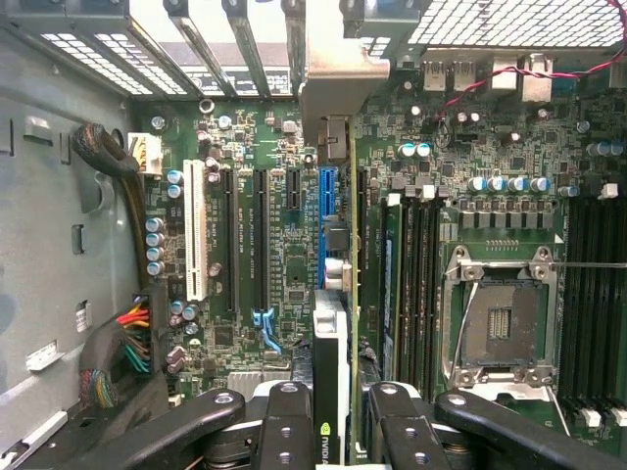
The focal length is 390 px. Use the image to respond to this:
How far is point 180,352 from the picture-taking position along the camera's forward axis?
25.1cm

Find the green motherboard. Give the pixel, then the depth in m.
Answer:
(285, 254), 0.250 m

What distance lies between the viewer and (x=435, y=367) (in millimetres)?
256

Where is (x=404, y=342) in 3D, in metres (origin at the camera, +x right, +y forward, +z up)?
(0.060, 0.254, -0.068)

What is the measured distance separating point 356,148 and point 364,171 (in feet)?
0.060

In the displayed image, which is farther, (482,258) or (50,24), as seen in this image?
(482,258)

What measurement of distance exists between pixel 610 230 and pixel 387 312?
0.158 meters

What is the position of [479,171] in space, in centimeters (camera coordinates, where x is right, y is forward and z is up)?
(10.7, 24.7, 4.4)

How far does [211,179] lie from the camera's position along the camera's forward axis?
23.3 centimetres

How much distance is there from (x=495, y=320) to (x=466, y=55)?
166 mm

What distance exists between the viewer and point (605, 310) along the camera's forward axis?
255 mm

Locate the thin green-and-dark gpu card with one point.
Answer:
(331, 356)

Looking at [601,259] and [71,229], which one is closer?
[71,229]

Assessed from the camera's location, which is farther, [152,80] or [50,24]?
[152,80]

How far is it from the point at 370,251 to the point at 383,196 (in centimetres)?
3.6

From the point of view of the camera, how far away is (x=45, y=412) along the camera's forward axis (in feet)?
0.530

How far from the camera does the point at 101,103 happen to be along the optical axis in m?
0.206

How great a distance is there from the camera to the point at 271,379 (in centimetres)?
25.5

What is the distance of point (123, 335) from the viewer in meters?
0.202
